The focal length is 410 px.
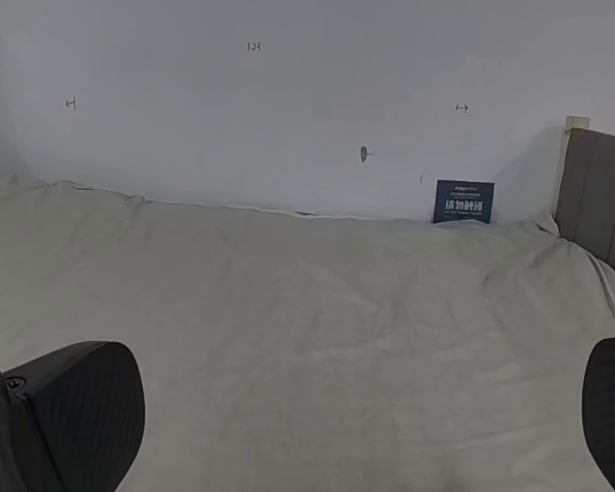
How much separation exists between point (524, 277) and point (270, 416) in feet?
1.880

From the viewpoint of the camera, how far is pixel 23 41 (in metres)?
1.156

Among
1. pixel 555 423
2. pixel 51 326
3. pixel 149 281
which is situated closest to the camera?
pixel 555 423

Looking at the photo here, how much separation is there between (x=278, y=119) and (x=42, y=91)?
874 millimetres

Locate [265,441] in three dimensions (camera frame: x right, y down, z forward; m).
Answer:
(-0.051, 0.216, 0.431)

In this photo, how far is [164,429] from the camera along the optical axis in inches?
17.00

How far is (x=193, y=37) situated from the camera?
3.556ft

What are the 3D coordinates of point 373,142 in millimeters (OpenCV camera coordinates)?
(187, -290, 1133)

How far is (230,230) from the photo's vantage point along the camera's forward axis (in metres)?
1.002

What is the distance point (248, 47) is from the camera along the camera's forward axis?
3.531 feet

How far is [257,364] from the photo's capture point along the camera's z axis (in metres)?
0.551

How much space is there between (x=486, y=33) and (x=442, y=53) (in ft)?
0.486

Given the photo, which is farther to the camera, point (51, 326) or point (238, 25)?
point (238, 25)

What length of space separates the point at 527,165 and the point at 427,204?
330mm

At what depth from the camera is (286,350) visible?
58.2cm

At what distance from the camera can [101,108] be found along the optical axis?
1200 millimetres

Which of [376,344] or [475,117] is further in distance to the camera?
[475,117]

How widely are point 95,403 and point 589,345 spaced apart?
0.658 metres

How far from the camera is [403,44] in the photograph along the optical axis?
1020mm

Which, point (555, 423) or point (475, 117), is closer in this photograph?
point (555, 423)

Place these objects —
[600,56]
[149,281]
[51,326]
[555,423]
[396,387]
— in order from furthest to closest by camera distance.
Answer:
[600,56]
[149,281]
[51,326]
[396,387]
[555,423]

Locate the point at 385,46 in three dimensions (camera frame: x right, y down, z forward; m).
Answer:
(0.209, -0.545, 1.029)

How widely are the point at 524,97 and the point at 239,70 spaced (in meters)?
0.840
